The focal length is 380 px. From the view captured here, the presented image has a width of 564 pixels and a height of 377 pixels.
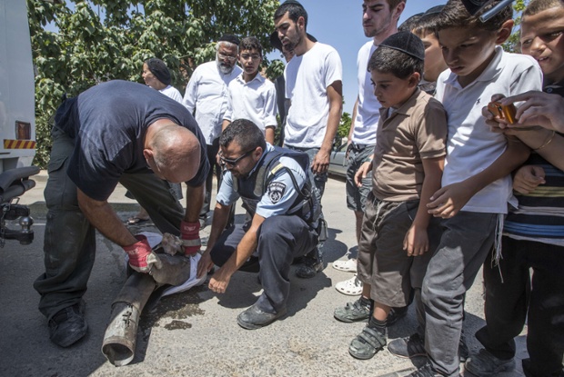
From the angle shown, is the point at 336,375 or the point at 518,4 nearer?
the point at 336,375

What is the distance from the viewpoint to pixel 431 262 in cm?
162

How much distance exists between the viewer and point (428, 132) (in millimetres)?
1641

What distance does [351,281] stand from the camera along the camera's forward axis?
8.82 feet

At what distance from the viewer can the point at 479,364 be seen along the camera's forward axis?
69.9 inches

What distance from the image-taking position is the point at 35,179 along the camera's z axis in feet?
22.2

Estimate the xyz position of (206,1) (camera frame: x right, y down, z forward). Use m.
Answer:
(-1.62, -4.04, 8.09)

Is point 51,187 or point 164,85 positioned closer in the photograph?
point 51,187

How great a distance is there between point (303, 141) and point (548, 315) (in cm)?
196

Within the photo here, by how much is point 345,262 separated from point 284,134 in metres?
1.22

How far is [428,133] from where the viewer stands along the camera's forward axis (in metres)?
1.64

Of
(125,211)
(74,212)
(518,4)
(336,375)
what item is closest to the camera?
(336,375)

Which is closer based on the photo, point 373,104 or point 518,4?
point 373,104

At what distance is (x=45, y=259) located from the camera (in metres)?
2.09

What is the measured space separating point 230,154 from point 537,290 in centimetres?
166

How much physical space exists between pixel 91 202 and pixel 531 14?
2126mm

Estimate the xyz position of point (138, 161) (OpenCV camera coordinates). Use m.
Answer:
(-0.81, -0.15, 2.11)

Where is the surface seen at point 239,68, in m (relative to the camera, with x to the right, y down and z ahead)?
(-0.46, -1.30, 4.07)

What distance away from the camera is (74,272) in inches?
85.3

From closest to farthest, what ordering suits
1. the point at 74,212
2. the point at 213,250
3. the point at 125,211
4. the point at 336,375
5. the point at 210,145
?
the point at 336,375 → the point at 74,212 → the point at 213,250 → the point at 210,145 → the point at 125,211

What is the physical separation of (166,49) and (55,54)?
1895 millimetres

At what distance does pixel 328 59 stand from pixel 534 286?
80.6 inches

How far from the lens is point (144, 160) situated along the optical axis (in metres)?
2.11
